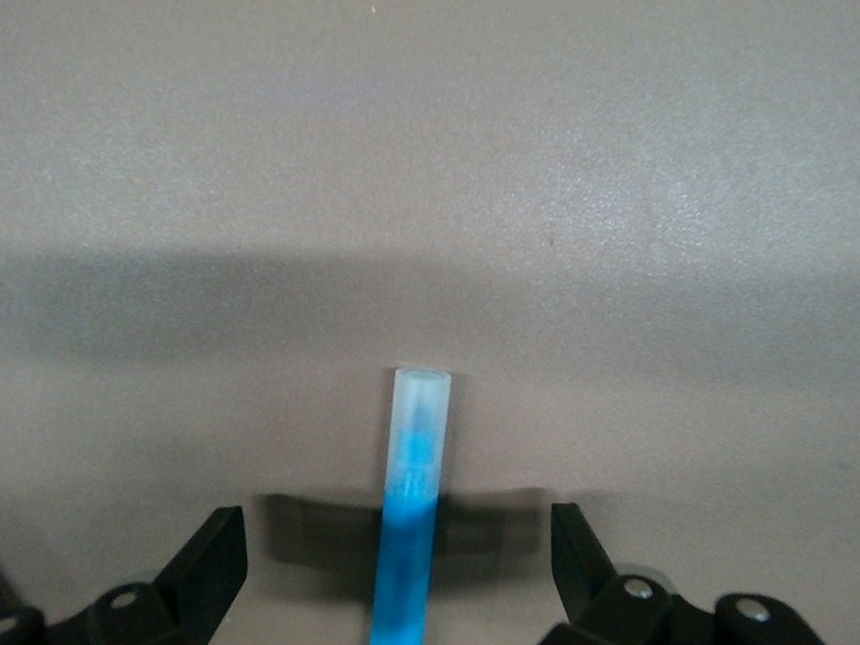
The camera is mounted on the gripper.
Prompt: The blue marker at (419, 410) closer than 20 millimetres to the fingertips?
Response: No.

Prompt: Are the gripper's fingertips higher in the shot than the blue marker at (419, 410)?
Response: No.

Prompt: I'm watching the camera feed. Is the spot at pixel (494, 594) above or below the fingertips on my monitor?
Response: Below.

